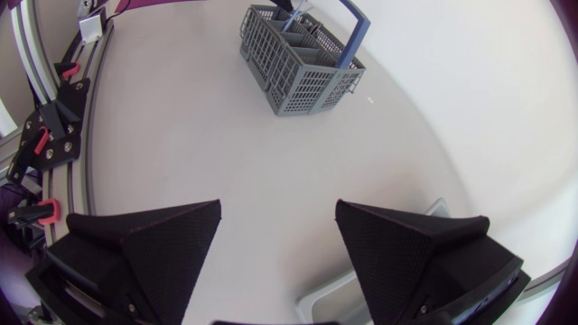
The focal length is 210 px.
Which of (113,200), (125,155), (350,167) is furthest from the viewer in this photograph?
(350,167)

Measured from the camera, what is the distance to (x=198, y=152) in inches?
10.70

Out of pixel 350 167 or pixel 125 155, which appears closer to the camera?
pixel 125 155

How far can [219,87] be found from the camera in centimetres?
34.7

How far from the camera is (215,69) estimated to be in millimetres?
368

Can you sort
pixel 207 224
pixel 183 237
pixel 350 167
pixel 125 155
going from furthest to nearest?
pixel 350 167
pixel 125 155
pixel 207 224
pixel 183 237

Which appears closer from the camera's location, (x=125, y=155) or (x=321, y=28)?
(x=125, y=155)

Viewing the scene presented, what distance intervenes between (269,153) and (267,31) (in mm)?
202

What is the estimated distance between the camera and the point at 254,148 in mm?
306

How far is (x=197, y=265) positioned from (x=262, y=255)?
174 mm

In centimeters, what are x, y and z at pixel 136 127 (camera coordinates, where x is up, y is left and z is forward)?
(3.7, 21.7, 25.4)

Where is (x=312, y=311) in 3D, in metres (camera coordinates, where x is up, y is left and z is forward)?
(-0.207, -0.042, 0.204)

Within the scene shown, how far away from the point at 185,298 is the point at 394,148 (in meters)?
0.485

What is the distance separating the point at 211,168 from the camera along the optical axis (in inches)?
10.50

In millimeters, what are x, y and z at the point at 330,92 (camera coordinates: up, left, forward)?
(101, -84, 333)

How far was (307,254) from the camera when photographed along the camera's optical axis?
24.8cm

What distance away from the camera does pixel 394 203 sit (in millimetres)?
345

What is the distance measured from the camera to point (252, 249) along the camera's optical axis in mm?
230

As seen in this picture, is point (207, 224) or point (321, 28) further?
point (321, 28)

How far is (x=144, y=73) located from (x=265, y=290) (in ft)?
1.343

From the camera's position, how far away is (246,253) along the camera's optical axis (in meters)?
0.225

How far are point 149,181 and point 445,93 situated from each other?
81.8cm

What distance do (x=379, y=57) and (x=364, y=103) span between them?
379mm
